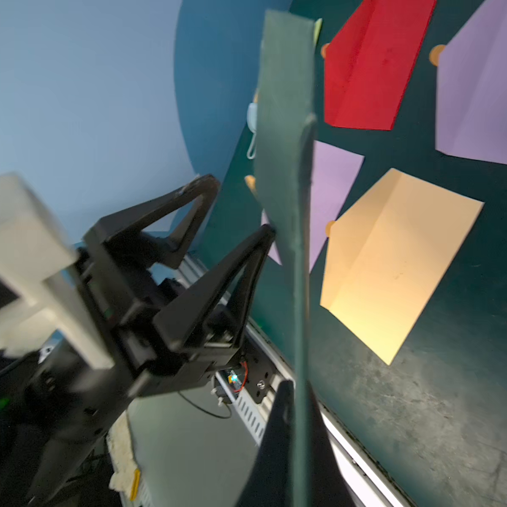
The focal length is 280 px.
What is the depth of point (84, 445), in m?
0.161
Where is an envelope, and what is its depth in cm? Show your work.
Pixel: (399, 236)
Edges: (334, 223), (437, 285)
Size in pixels = √((437 - 334)² + (285 - 223)²) = 120 px
Physical size ≈ 16.7 cm
Depth = focal length · physical size / size in pixels = 280 · 16.7 / 120 = 39.0 cm
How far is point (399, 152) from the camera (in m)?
0.415
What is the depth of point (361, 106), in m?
0.471
